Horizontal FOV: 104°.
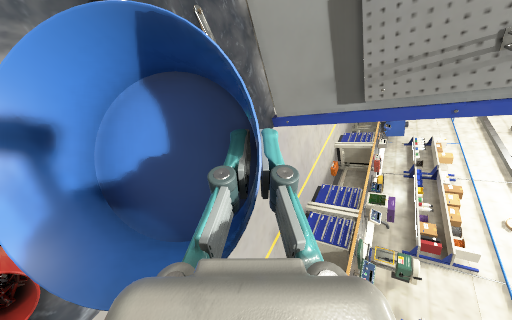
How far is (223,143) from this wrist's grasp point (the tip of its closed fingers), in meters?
0.050

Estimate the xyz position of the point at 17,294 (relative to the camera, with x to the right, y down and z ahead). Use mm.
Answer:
(-263, 148, 221)

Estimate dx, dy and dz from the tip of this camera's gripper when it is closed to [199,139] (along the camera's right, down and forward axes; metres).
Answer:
(-0.049, -0.015, 0.042)

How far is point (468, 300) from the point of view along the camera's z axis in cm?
243.6

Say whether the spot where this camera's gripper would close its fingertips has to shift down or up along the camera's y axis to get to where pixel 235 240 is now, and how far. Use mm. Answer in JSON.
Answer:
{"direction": "down", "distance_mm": 45}

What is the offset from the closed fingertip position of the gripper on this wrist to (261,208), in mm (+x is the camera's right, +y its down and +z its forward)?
(63, 550, 2122)

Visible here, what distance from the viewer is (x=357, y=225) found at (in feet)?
9.199

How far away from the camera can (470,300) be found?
2.431m

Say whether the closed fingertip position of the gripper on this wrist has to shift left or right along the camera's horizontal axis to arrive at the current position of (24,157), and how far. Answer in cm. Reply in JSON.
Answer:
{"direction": "left", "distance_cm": 15.9}

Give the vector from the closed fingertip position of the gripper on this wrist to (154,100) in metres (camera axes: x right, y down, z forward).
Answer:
(-0.091, -0.051, 0.046)

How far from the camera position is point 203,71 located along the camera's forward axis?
162 mm

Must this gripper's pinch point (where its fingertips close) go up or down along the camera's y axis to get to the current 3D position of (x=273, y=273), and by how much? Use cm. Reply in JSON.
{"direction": "down", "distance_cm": 3.5}

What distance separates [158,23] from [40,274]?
163mm

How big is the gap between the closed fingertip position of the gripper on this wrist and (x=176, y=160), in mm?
84

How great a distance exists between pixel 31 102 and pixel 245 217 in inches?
6.45

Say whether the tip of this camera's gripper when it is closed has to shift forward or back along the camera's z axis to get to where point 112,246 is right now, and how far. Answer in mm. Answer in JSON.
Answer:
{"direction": "forward", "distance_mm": 21}

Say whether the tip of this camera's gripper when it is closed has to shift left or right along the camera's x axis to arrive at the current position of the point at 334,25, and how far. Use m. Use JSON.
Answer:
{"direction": "right", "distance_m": 0.189}

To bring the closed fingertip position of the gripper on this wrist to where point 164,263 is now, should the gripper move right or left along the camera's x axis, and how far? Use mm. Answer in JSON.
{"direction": "left", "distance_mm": 67}

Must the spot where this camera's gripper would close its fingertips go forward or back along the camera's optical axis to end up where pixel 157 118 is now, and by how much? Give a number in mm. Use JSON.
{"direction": "forward", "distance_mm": 46}

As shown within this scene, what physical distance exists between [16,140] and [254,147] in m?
0.163
